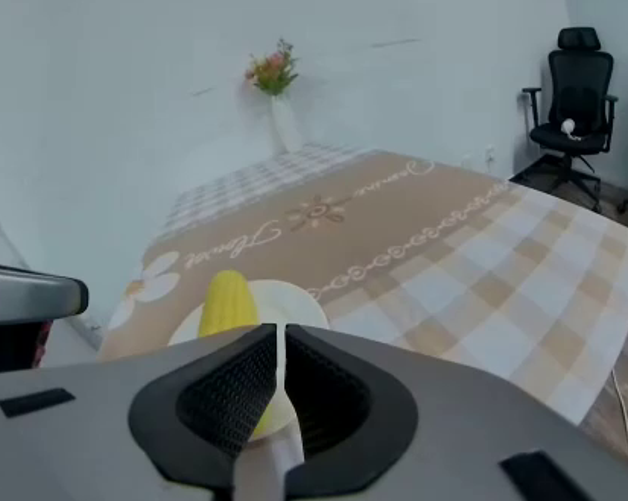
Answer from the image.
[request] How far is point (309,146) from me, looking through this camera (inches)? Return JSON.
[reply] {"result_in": 31}
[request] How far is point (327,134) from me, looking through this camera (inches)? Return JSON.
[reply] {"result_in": 33}
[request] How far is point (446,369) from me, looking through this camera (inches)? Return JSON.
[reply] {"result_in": 3}
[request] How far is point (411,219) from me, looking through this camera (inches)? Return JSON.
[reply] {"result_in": 11}
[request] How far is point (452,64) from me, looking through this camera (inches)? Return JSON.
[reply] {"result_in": 33}
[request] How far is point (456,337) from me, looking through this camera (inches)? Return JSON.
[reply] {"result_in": 6}
